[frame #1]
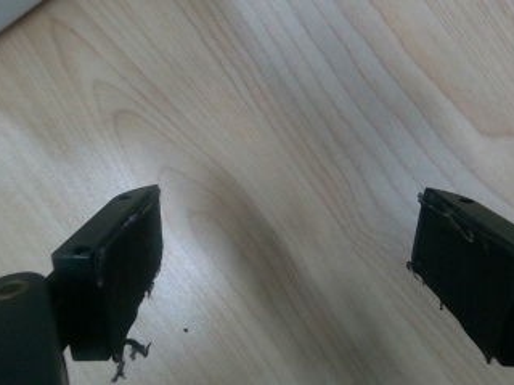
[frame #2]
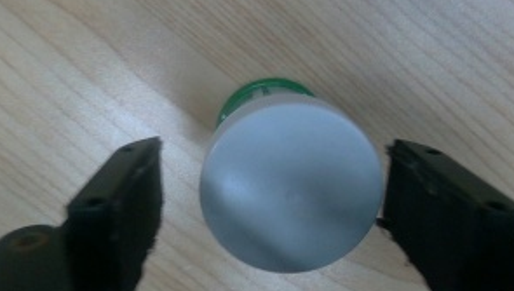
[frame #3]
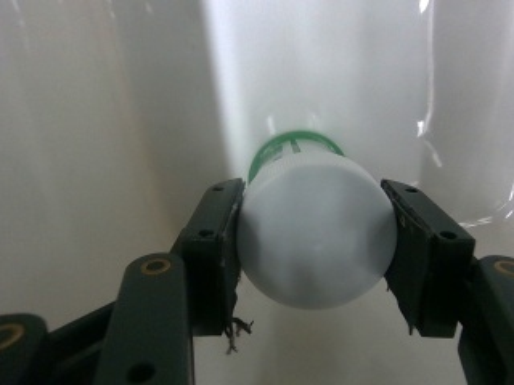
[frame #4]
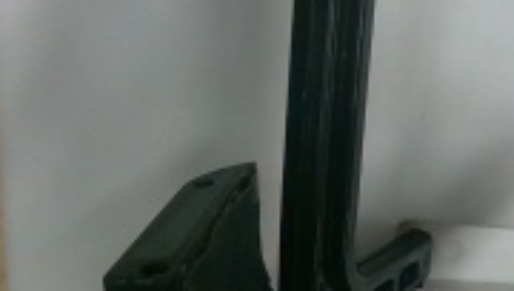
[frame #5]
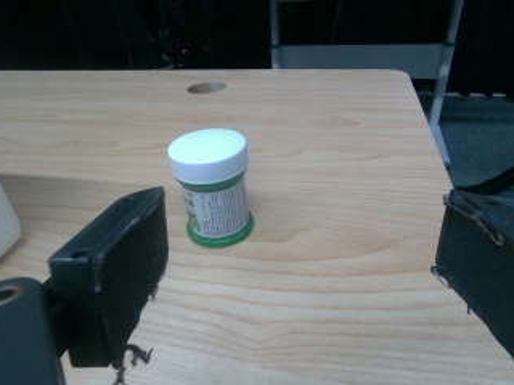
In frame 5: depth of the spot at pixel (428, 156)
Approx. 25.9 centimeters.

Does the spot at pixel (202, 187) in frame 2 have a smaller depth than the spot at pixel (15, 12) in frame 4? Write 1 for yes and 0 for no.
1

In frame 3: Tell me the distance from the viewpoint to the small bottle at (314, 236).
Approx. 8.5 centimeters.

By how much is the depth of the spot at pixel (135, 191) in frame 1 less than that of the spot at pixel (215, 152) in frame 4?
5.2 centimeters.

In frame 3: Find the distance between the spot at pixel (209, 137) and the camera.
Approx. 13.6 centimeters.

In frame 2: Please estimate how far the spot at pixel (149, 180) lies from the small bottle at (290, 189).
Approx. 3.2 centimeters.

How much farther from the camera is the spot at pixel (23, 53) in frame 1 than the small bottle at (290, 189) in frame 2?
5.7 centimeters.

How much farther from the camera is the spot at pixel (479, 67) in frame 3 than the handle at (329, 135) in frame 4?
2.7 centimeters.

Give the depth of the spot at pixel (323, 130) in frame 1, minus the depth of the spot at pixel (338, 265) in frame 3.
5.8 centimeters.

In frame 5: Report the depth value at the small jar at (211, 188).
Approx. 17.3 centimeters.

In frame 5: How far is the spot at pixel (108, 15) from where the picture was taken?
Approx. 170.6 centimeters.

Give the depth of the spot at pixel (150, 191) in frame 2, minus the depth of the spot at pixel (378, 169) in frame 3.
-5.2 centimeters.

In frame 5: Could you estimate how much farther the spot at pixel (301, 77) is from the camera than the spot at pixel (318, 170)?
Approx. 19.4 centimeters.

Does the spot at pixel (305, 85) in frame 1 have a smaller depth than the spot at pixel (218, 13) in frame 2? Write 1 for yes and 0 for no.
0

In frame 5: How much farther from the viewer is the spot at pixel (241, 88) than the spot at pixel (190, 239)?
Approx. 22.5 centimeters.

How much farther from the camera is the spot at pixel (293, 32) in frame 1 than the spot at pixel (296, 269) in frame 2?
5.4 centimeters.

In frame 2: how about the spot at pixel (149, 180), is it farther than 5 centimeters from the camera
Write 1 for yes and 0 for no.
1

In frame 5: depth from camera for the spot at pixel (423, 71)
Approx. 140.6 centimeters.

